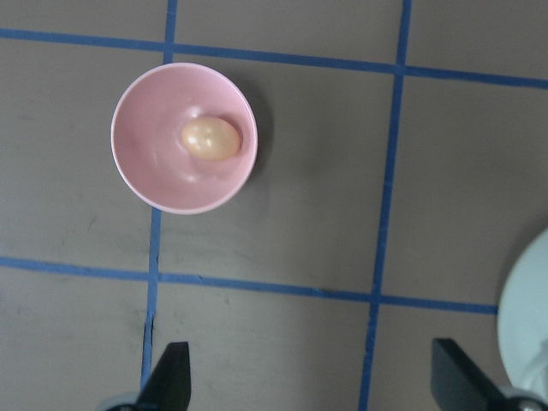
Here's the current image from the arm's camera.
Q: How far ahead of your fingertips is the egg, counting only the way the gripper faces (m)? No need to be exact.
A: 0.23
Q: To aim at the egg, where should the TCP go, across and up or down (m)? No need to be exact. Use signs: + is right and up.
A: (-0.08, 0.10)
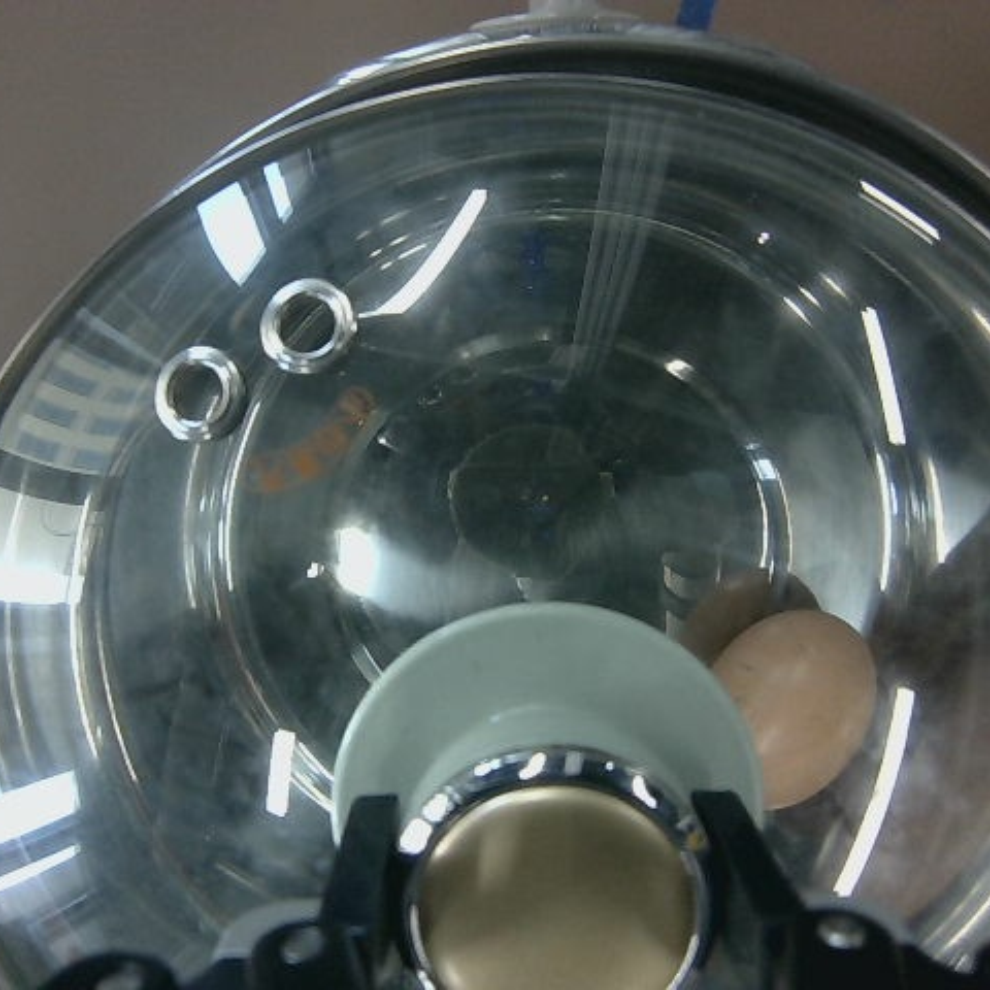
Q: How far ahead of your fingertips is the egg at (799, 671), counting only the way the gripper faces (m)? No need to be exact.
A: 0.10
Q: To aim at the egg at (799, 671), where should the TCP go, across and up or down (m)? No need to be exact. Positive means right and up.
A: (0.08, 0.00)
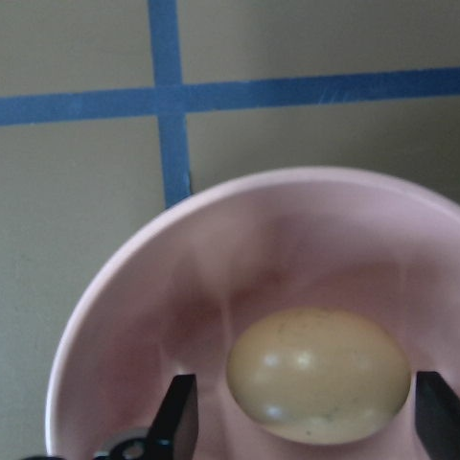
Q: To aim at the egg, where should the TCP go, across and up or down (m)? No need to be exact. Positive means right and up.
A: (0.00, 0.02)
